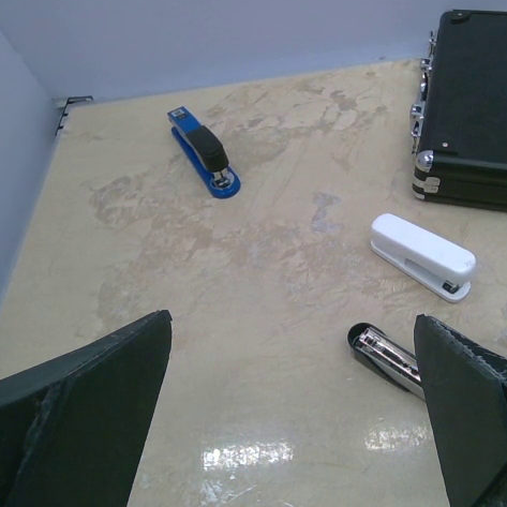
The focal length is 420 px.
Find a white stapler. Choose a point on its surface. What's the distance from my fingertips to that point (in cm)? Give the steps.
Where the fingertips would meet: at (292, 322), depth: about 14.8 cm
White stapler: at (431, 259), depth: about 36.5 cm
Forward = object depth - fingertip depth = 36.5 - 14.8 = 21.7 cm
Right of the fingertips: about 10.9 cm
Down from the fingertips: about -1.9 cm
Distance = sqrt(forward^2 + right^2 + down^2) = sqrt(21.7^2 + 10.9^2 + (-1.9)^2) = 24.4 cm
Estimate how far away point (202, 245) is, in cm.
45.0
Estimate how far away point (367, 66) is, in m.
0.604
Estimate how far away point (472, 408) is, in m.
0.097
